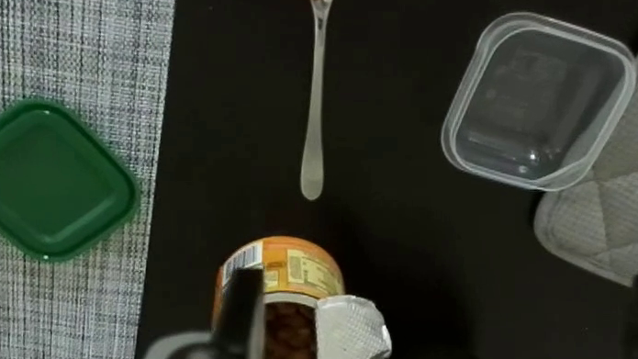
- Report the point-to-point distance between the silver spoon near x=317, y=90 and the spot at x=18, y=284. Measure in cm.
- Best guess: 23.0 cm.
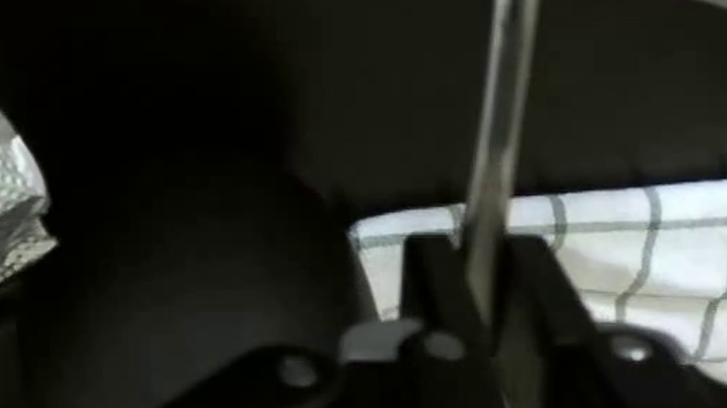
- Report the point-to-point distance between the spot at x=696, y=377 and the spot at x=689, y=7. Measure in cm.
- Best guess: 23.0 cm.
